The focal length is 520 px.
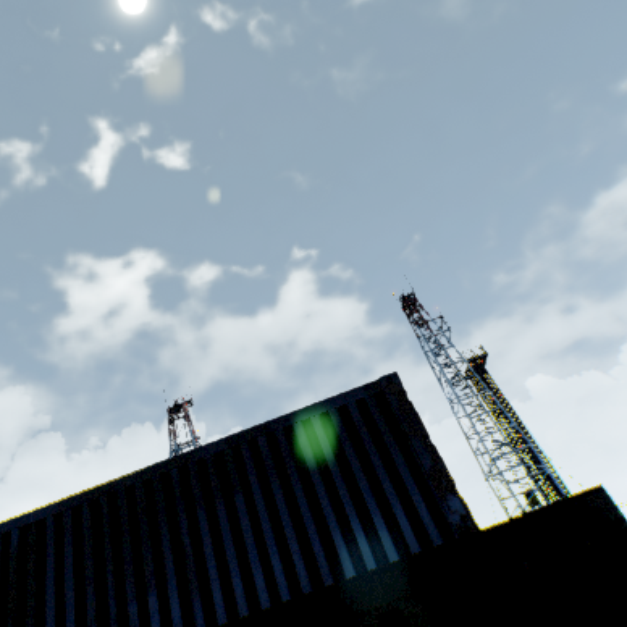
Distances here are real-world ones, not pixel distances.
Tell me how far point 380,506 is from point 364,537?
17.7 inches

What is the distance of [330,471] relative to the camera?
7929 millimetres

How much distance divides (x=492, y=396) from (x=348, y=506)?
51221mm

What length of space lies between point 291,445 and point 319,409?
687 mm

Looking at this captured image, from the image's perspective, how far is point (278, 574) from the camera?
7.29 metres

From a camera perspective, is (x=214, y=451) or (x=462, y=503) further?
(x=214, y=451)

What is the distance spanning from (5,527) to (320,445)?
17.0 ft

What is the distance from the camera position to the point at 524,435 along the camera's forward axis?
53.0 metres

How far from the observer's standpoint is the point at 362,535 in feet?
24.4

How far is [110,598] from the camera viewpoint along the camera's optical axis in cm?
735

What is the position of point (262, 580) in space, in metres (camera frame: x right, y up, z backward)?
(-0.74, -3.59, -7.27)

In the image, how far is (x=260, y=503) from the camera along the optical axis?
779cm

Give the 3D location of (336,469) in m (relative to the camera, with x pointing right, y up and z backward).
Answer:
(0.27, -2.31, -7.92)

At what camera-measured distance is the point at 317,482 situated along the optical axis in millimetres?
7857

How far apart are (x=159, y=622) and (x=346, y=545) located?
8.81 feet

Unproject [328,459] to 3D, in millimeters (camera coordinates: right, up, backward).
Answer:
(154, -2207, -8005)

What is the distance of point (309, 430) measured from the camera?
27.2ft

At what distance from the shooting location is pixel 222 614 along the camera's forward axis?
7.11 m

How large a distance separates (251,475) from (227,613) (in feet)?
5.62

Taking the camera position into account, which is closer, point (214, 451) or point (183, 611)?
point (183, 611)
